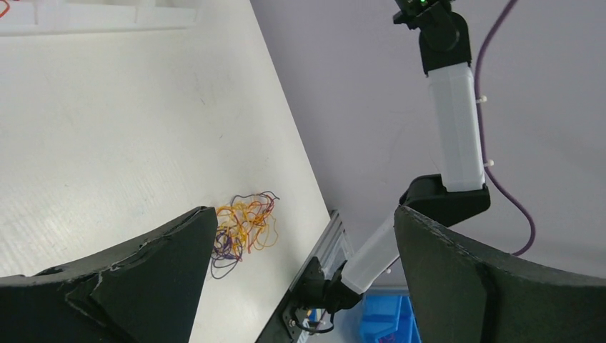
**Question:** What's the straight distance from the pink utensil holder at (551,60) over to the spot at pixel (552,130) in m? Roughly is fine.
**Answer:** Not found.

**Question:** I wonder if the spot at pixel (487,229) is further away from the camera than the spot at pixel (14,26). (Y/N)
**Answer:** Y.

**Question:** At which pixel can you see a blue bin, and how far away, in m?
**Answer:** (386,321), 0.91 m

